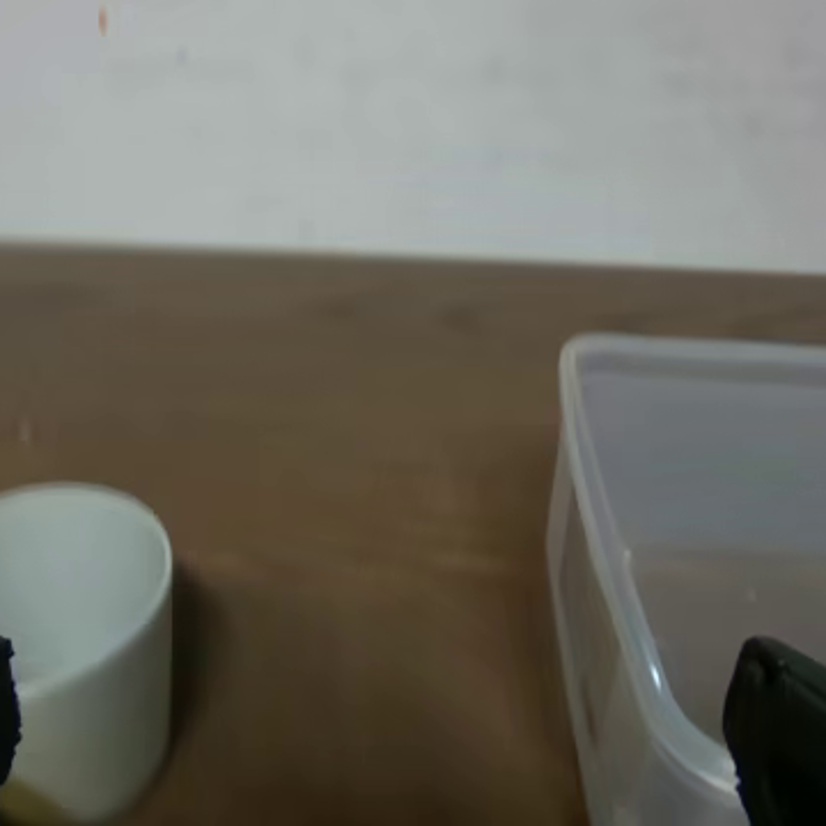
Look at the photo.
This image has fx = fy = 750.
For 'the gripper does not have the cup at (37, 570) on its ___ side' to be inaccurate in the camera view, which word goes in the blank, left or right?
1. left 2. right
1.
Which border of the image, left or right, is farther from the cup at (37, 570)?
1. left 2. right
2.
